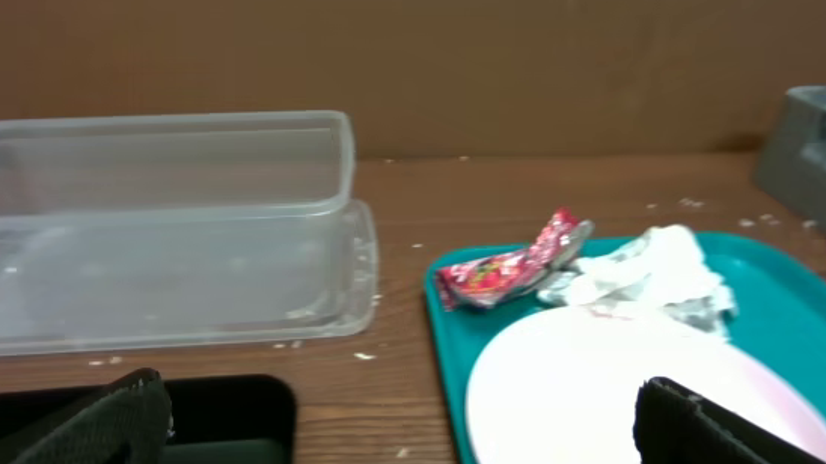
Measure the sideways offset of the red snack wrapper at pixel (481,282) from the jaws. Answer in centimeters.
right: 5.8
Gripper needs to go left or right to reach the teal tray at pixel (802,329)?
right
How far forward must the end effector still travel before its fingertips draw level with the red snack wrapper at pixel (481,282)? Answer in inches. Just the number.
9.4
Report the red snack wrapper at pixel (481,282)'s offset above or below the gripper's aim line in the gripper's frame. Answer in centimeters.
down: 12.9
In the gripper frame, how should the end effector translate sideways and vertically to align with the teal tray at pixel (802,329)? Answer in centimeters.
right: 29.0, down: 15.1
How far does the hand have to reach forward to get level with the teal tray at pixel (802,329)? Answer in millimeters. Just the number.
212
